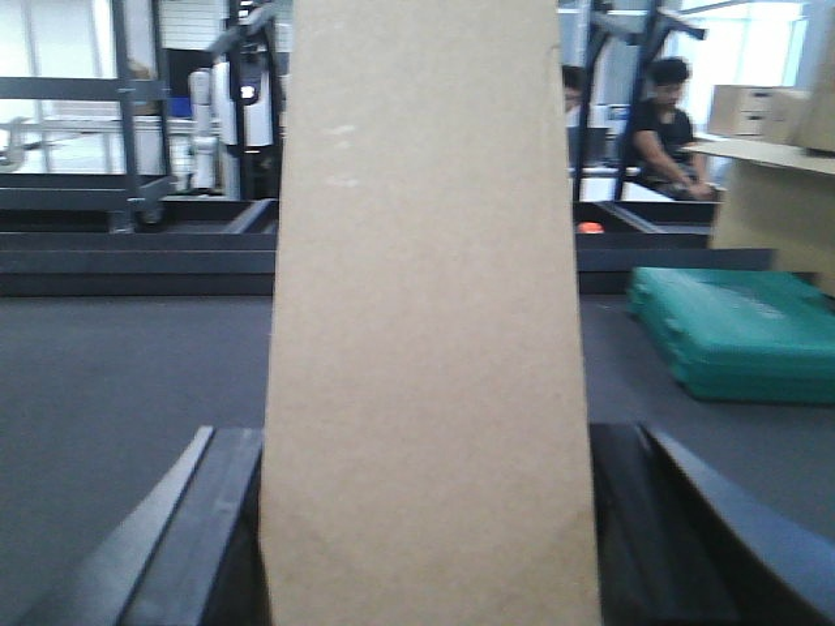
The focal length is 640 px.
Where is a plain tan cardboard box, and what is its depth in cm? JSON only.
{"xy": [424, 327], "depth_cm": 9.2}
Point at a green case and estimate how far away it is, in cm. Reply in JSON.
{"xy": [737, 333], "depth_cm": 78.7}
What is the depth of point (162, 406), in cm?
73.5
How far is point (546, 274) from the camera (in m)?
0.093
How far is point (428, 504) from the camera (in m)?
0.088
